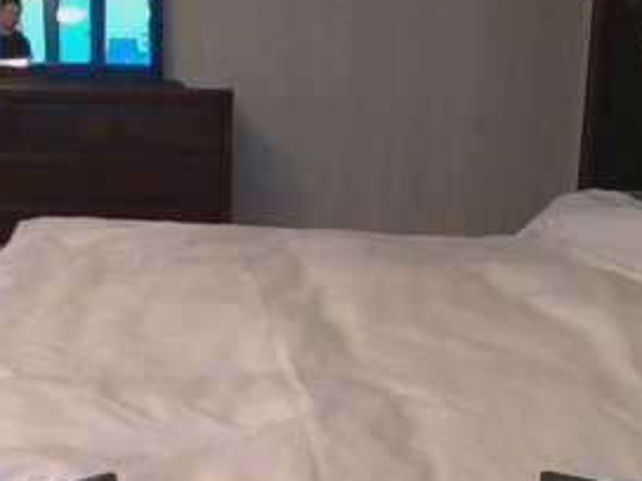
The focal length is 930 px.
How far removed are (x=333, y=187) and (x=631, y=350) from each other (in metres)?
2.912

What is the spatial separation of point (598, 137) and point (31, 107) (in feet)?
7.434

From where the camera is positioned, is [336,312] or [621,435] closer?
[621,435]

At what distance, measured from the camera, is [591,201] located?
78.03 inches

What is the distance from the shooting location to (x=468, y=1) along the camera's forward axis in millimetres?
3899

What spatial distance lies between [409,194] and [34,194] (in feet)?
5.171

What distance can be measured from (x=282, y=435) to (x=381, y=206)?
323.4 centimetres

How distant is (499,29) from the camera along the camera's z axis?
3.946 m

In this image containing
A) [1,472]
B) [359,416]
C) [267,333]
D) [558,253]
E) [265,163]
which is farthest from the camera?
[265,163]

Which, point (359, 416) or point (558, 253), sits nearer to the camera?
point (359, 416)

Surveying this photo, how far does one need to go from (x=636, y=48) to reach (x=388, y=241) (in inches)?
97.79

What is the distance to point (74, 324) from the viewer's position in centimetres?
108.8

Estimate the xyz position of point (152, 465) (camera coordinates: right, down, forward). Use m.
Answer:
(-0.129, 0.172, 0.700)

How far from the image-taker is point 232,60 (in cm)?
373.6

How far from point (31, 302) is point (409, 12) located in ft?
9.626

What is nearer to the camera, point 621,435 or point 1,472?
point 1,472

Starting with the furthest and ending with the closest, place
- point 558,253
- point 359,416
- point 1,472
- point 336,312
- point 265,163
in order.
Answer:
point 265,163 → point 558,253 → point 336,312 → point 359,416 → point 1,472

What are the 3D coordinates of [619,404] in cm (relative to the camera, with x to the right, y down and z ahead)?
(28.1, 15.5, 88.5)

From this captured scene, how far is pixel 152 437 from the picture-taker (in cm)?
75.2

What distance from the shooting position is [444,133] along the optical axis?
13.019 ft

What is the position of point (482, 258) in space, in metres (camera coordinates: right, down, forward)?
(0.273, 0.031, 1.597)

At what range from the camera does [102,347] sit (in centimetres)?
99.9

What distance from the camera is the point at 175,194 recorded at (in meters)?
3.273
